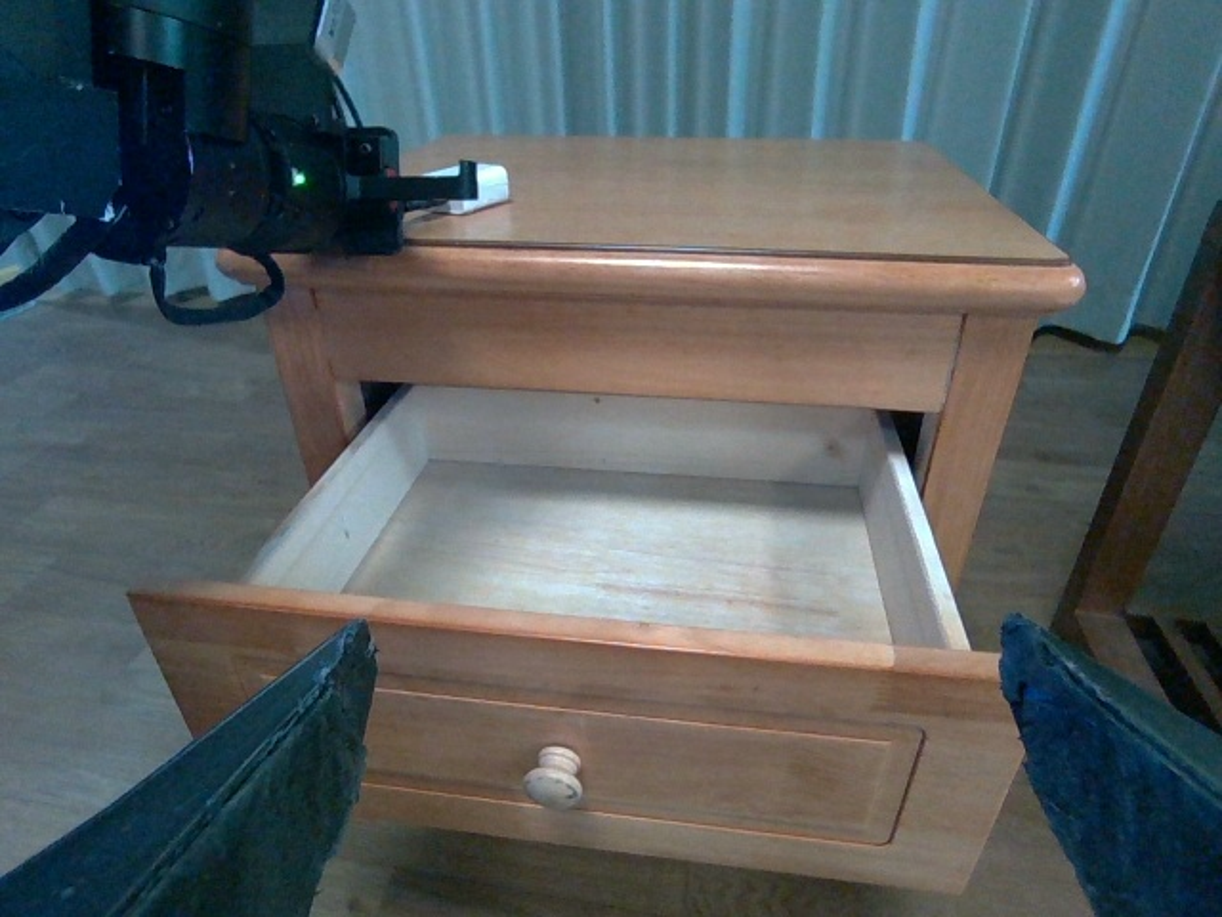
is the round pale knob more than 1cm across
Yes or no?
yes
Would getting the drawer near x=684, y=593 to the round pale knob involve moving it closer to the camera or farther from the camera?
closer
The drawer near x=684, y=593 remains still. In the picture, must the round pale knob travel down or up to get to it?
up
